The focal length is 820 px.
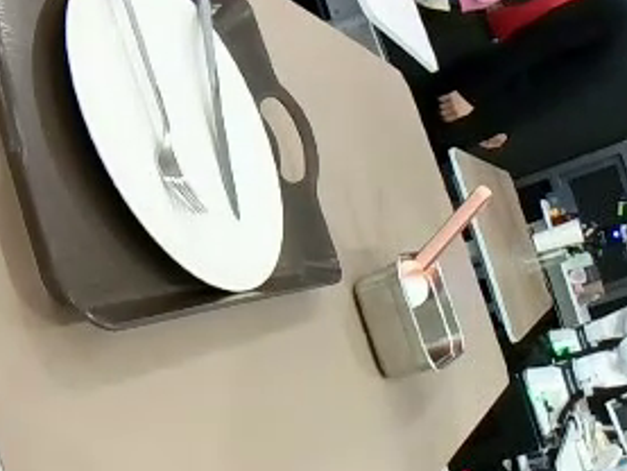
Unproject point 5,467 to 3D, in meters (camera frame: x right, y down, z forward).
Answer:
(-0.139, 0.101, 0.341)

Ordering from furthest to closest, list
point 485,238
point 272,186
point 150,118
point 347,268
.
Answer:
1. point 485,238
2. point 347,268
3. point 272,186
4. point 150,118

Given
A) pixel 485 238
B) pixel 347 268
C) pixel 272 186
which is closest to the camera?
pixel 272 186

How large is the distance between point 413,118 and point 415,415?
639mm

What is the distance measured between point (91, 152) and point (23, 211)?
0.086m

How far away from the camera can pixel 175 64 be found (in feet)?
1.952

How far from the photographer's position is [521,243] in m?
2.963

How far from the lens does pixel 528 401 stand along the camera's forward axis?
2234 mm

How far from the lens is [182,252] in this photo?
0.506 metres

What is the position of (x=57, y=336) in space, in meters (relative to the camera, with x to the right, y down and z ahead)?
(-0.132, 0.050, 0.408)

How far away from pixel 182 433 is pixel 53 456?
114 millimetres

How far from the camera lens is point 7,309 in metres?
0.383

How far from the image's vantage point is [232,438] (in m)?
0.525

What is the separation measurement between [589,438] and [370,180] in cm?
205.3

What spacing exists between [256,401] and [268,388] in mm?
27

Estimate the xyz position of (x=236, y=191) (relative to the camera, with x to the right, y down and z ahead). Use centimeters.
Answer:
(-5.9, -3.4, 62.3)

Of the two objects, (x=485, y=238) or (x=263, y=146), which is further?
(x=485, y=238)

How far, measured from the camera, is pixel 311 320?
706 millimetres

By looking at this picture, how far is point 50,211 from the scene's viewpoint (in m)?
0.437

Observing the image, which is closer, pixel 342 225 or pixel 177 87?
pixel 177 87

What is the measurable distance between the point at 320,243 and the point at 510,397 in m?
1.654

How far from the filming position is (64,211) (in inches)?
17.60
